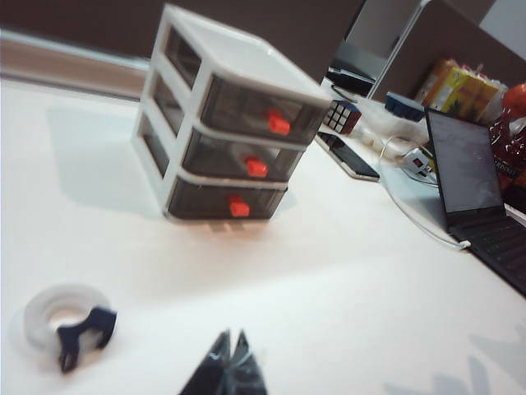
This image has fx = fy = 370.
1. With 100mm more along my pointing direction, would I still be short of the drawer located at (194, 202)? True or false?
True.
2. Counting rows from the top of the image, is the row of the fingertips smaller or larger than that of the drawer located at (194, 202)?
Larger.
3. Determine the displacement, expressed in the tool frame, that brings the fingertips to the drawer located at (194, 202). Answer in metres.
0.069m left, 0.103m down, 0.257m forward.
